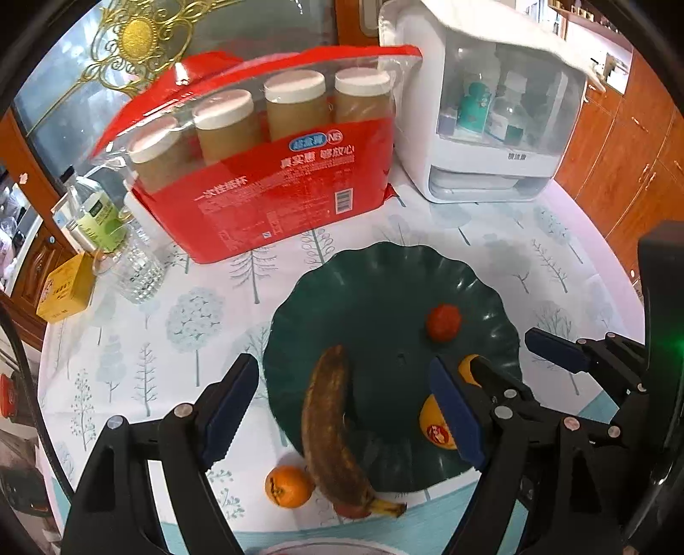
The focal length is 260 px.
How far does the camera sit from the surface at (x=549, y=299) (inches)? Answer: About 10.1 inches.
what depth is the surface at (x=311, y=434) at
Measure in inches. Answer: About 6.8 inches.
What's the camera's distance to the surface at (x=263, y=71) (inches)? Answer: About 6.2 inches.
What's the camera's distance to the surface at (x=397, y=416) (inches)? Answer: About 8.3 inches.
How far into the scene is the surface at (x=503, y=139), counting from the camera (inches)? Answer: About 9.6 inches.
